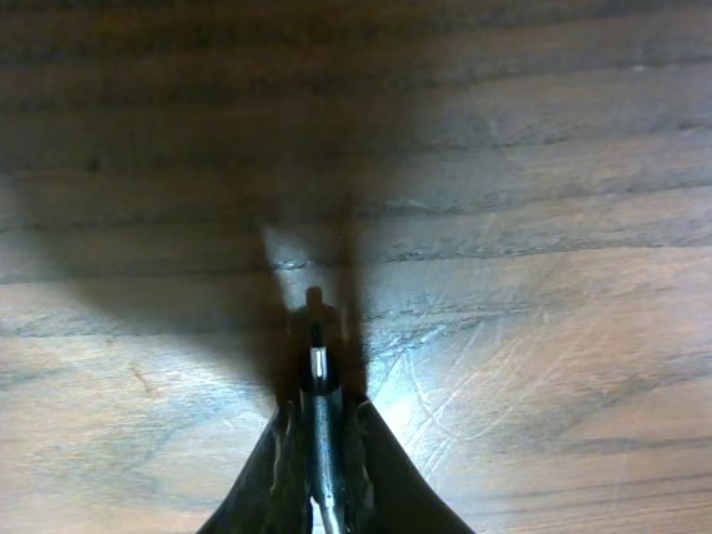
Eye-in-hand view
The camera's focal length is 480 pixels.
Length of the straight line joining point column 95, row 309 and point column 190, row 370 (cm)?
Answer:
2.0 cm
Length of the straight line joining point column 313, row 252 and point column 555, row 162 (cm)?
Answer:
3.4 cm
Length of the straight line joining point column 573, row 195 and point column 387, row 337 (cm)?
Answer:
3.6 cm
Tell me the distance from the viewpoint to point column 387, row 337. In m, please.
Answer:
0.083 m
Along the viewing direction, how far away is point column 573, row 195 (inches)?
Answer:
2.7 in
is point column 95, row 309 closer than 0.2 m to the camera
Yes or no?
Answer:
yes
